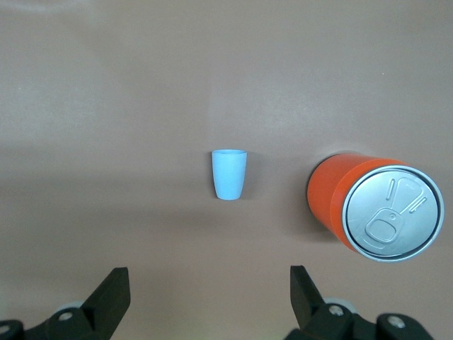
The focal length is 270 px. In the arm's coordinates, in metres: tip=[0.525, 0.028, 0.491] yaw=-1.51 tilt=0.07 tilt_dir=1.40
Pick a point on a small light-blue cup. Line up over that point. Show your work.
Small light-blue cup: at (229, 175)
Going straight down, the gripper lands at: (234, 178)
Error right in the picture ≈ -0.011 m
Error up in the picture ≈ 0.007 m
Picture right, in the arm's axes = (cos(yaw), sin(yaw)) = (cos(-1.51), sin(-1.51)) = (0.061, -0.998)
Picture up, in the arm's axes = (-sin(yaw), cos(yaw)) = (0.998, 0.061)
Move = error right × picture right + error up × picture up = -0.011 × (0.061, -0.998) + 0.007 × (0.998, 0.061) = (0.006, 0.011) m
Target = tip + move = (0.525, 0.028) + (0.006, 0.011) = (0.531, 0.039) m
Distance to move = √(0.006² + 0.011²) = 0.013 m
Already lined up (within 0.02 m)? 0.013 < 0.02, so yes
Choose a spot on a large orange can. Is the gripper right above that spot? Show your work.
Large orange can: at (367, 205)
Going straight down, the gripper lands at: (234, 178)
Error right in the picture ≈ 0.226 m
Error up in the picture ≈ -0.030 m
Picture right, in the arm's axes = (cos(yaw), sin(yaw)) = (cos(-1.51), sin(-1.51)) = (0.061, -0.998)
Picture up, in the arm's axes = (-sin(yaw), cos(yaw)) = (0.998, 0.061)
Move = error right × picture right + error up × picture up = 0.226 × (0.061, -0.998) + (-0.030) × (0.998, 0.061) = (-0.016, -0.227) m
Target = tip + move = (0.525, 0.028) + (-0.016, -0.227) = (0.509, -0.199) m
Distance to move = √((-0.016)² + (-0.227)²) = 0.228 m
Lined up (within 0.02 m)? 0.228 ≥ 0.02, so no
